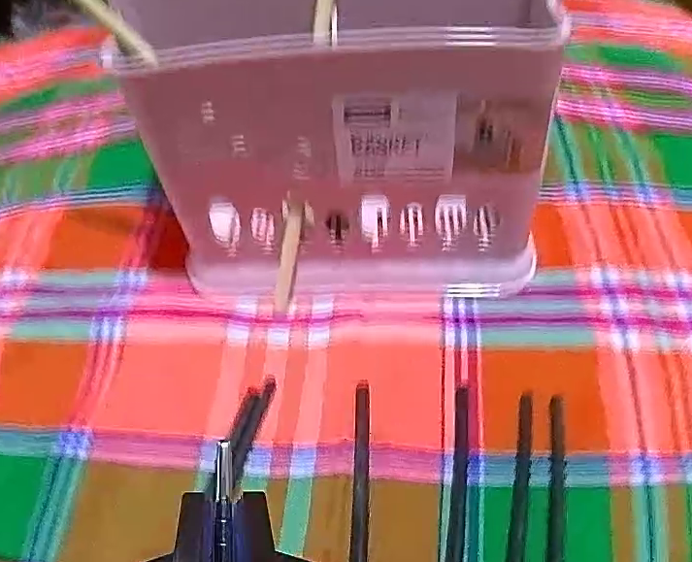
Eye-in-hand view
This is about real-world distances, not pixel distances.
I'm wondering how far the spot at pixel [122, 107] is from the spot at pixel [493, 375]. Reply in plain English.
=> The straight-line distance between the spot at pixel [493, 375] and the spot at pixel [122, 107] is 27.3 centimeters.
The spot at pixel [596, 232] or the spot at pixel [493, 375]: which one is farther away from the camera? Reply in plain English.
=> Looking at the spot at pixel [596, 232] and the spot at pixel [493, 375], the one further back is the spot at pixel [596, 232].
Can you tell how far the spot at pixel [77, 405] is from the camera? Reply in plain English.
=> The distance from the camera to the spot at pixel [77, 405] comes out to 20.9 centimeters.
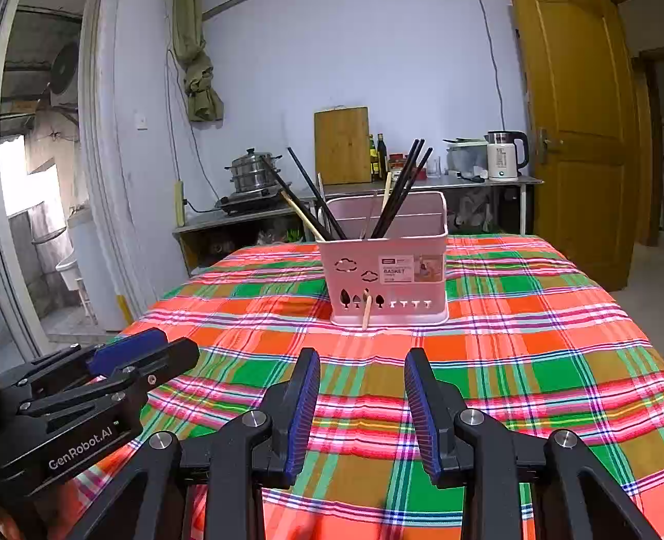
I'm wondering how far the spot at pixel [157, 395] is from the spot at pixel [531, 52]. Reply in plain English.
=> The straight-line distance between the spot at pixel [531, 52] and the spot at pixel [157, 395] is 187.9 centimeters.
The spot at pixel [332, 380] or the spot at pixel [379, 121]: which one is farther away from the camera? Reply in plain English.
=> Looking at the spot at pixel [332, 380] and the spot at pixel [379, 121], the one further back is the spot at pixel [379, 121].
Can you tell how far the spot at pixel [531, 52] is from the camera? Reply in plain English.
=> The distance from the camera to the spot at pixel [531, 52] comes out to 107.4 centimeters.
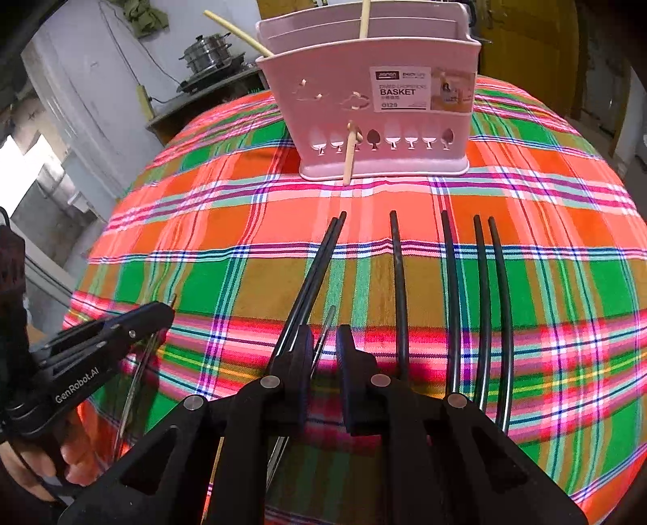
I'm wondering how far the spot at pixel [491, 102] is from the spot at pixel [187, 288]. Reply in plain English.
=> The straight-line distance between the spot at pixel [187, 288] and the spot at pixel [491, 102] is 38.6 centimeters.
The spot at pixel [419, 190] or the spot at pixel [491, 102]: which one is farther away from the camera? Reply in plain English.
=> Looking at the spot at pixel [419, 190] and the spot at pixel [491, 102], the one further back is the spot at pixel [491, 102].
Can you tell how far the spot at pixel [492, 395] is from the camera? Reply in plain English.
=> The distance from the camera to the spot at pixel [492, 395] comes out to 8.9 centimeters.
